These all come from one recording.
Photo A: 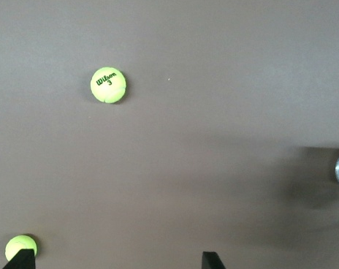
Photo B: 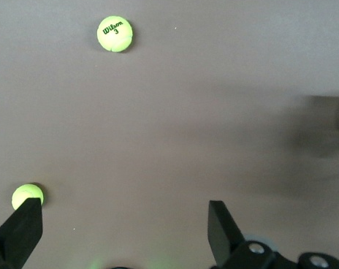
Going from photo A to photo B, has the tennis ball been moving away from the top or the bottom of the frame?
The bottom.

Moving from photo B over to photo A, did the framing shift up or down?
Up.

